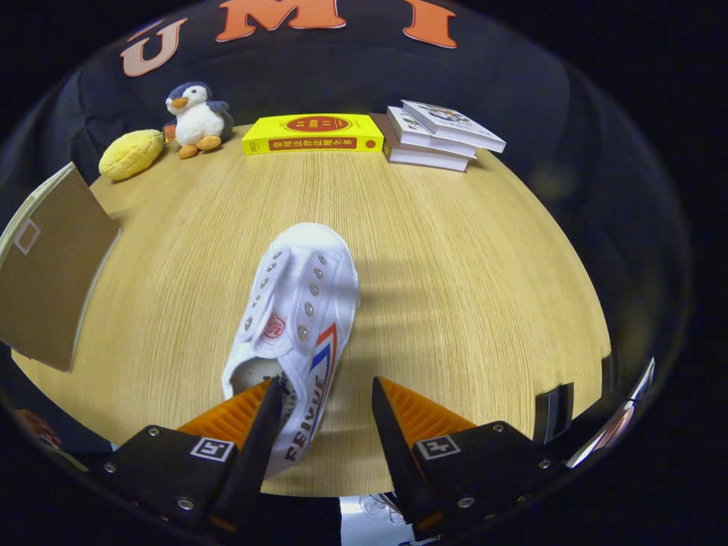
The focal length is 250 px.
The white shoe at column 298, row 303 is how far from the camera? Answer in metres. Tell me briefly.
Depth: 0.152 m.
Which object lies further away from the lens, the yellow book at column 313, row 134 or the wooden table at column 453, row 303? Tell me briefly.
My answer is the yellow book.
Which is at a greater distance from the camera, the spot at column 337, row 339 or the spot at column 415, row 230? Tell me briefly.
The spot at column 415, row 230 is further.
How do the spot at column 135, row 246 and the spot at column 431, row 384 compare, which is closer to the camera? Tell me briefly.
The spot at column 431, row 384 is in front.
